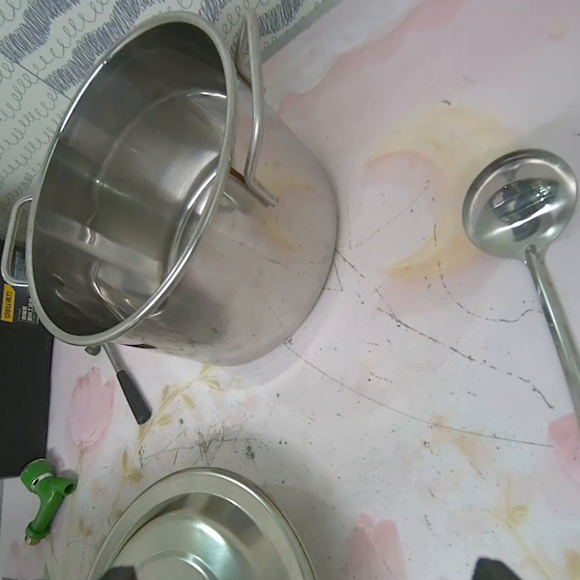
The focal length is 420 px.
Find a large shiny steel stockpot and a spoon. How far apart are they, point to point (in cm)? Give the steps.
Large shiny steel stockpot: pixel (139, 251), depth: about 51.5 cm
Spoon: pixel (518, 209), depth: about 29.7 cm
Offset in the image plane: about 34.8 cm
Depth offset = 51.5 - 29.7 = 21.8 cm
Distance = sqrt(offset in the image plane^2 + depth offset^2) = sqrt(34.8^2 + 21.8^2) = 41.1 cm
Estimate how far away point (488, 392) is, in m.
0.319
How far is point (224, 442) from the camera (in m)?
0.452
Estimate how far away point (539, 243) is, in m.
0.313
